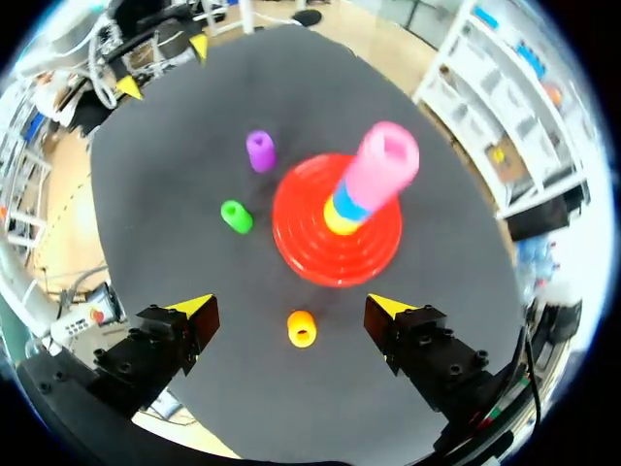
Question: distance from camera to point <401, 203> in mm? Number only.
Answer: 269

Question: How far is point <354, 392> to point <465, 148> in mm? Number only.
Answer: 1568

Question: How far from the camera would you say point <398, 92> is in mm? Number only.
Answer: 316

